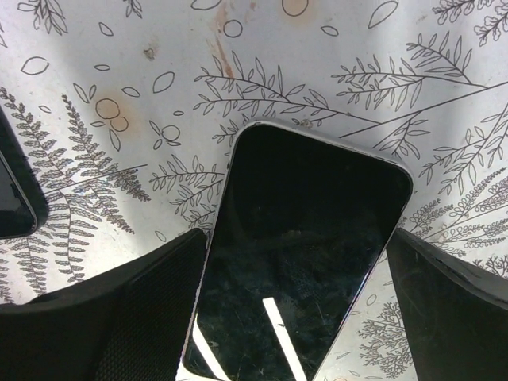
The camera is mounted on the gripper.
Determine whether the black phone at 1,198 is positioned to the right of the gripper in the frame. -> no
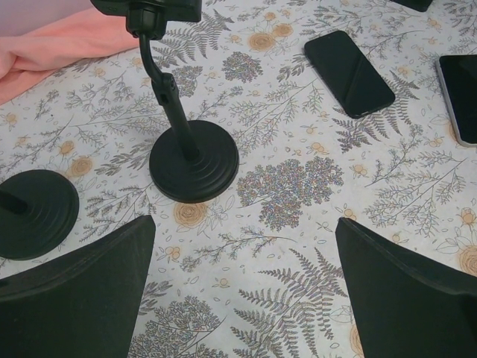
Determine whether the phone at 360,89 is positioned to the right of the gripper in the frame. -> yes
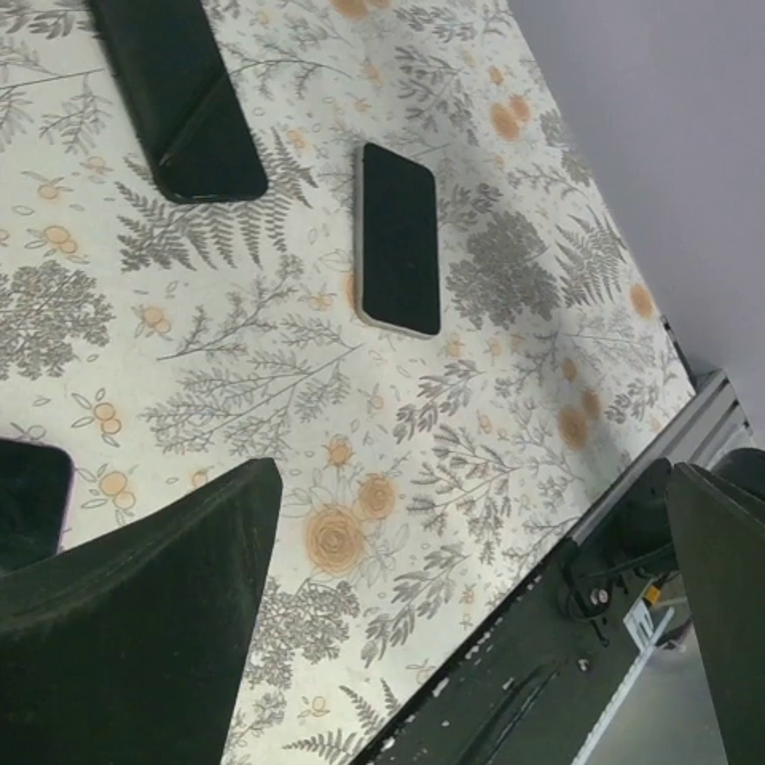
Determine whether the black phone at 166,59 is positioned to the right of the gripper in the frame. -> no
